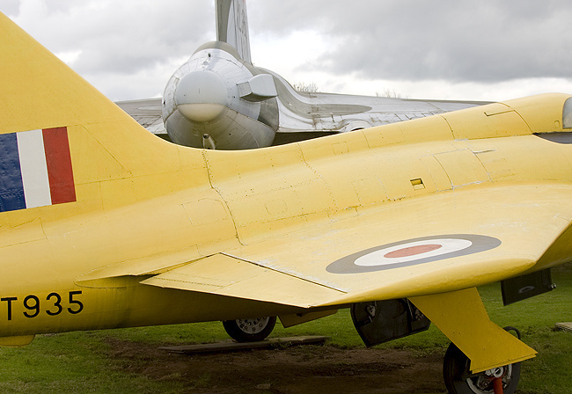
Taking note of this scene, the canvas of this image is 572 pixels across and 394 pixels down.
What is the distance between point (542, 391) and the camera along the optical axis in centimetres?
710

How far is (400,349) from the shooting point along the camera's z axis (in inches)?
363

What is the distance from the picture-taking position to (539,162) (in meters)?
7.45

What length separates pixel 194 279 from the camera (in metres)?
5.55

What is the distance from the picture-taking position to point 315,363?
8.63 meters

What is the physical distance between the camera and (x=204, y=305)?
6.26 metres

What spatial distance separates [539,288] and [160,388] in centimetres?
445

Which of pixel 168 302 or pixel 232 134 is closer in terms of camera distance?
pixel 168 302

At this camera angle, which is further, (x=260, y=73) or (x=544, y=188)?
(x=260, y=73)

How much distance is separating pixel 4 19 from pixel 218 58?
8.27 m

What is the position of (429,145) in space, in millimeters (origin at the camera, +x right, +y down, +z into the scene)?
(1627, -586, 7490)

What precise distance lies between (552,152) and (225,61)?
8333 millimetres

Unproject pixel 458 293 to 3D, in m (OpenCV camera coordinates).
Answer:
(1.53, 0.86, 5.92)

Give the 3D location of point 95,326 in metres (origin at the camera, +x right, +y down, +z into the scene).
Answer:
(-1.68, 1.14, 5.97)

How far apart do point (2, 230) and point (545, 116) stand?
6142mm

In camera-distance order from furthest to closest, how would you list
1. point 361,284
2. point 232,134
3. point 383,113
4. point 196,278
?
point 383,113 > point 232,134 > point 196,278 > point 361,284

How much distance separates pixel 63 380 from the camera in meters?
7.90

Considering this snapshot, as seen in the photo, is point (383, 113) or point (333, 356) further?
point (383, 113)

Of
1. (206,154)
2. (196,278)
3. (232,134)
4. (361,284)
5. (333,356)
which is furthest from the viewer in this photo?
(232,134)

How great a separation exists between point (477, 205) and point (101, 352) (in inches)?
224

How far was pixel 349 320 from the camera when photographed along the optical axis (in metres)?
11.4

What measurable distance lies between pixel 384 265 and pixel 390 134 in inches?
120

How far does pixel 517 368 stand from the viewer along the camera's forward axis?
257 inches
